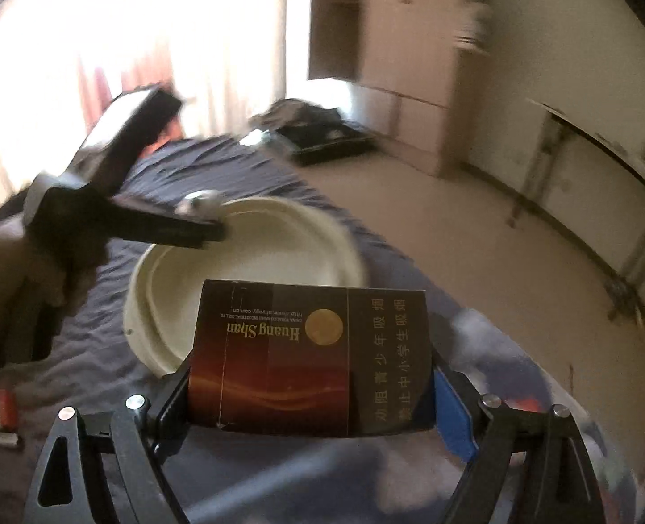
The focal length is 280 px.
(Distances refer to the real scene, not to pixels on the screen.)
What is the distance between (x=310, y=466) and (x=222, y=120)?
1.952 m

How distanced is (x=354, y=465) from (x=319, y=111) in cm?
188.5

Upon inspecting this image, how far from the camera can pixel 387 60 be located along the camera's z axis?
1.349 metres

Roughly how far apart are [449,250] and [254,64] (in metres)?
1.684

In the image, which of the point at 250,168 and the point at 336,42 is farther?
the point at 336,42

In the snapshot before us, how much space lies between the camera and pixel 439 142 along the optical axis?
4.763ft

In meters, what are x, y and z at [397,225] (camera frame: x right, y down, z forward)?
(0.373, -0.182, 1.312)

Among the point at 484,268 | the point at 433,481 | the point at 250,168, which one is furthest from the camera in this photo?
the point at 484,268

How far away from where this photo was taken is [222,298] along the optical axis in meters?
0.098

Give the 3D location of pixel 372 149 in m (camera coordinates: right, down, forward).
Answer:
(0.370, -0.824, 1.870)

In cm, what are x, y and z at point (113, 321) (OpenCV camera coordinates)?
(-25.4, 7.2, 25.8)

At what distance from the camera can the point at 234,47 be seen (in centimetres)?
130.3

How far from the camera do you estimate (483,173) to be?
64.52 inches

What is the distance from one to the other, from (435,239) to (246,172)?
1.034 meters

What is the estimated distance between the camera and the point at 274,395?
0.276ft

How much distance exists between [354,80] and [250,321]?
206.2cm

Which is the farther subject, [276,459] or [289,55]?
[289,55]

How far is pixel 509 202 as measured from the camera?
1515mm

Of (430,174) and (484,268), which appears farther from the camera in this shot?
(430,174)

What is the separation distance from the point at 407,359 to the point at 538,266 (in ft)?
5.039

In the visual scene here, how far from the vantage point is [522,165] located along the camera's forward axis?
4.496 ft

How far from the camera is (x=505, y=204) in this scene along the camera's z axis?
148.8 centimetres

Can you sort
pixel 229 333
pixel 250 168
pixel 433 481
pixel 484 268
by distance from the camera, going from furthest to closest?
pixel 484 268, pixel 250 168, pixel 433 481, pixel 229 333
